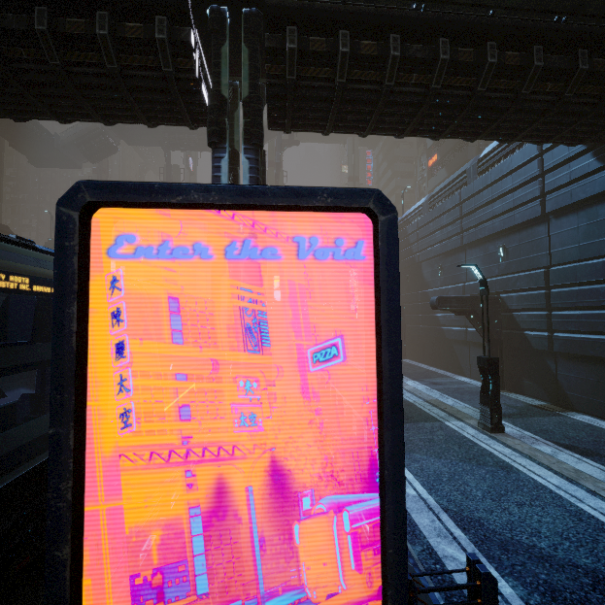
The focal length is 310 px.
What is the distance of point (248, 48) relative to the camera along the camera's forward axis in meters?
8.12

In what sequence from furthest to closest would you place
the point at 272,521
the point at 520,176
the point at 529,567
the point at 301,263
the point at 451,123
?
the point at 301,263
the point at 520,176
the point at 451,123
the point at 272,521
the point at 529,567

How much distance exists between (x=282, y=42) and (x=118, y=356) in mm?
8824

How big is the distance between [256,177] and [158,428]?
694 cm

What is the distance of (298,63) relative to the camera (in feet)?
26.6

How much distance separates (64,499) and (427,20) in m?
11.4

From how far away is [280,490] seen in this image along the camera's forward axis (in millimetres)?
7086

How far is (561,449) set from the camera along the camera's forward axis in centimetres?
901

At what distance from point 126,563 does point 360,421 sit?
556cm

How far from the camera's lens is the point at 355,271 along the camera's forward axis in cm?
4526

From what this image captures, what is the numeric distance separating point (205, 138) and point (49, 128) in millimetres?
60132

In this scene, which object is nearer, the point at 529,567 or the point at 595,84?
the point at 529,567

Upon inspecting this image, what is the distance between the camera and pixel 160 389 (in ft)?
26.5

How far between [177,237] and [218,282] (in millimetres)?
43214

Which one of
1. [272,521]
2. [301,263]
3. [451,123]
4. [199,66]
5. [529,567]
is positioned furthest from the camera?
[301,263]

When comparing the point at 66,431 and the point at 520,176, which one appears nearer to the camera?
the point at 66,431

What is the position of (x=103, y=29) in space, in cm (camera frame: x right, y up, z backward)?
(-468, 642, -732)

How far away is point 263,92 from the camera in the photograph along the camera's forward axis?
10.8 meters

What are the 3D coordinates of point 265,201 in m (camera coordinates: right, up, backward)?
(-0.26, 0.73, -2.24)

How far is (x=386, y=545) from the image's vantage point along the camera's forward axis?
2.20m

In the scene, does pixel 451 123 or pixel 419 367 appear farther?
pixel 419 367

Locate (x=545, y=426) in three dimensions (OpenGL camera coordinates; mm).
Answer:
(8498, -4349, -10815)

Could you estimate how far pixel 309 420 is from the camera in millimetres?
11690
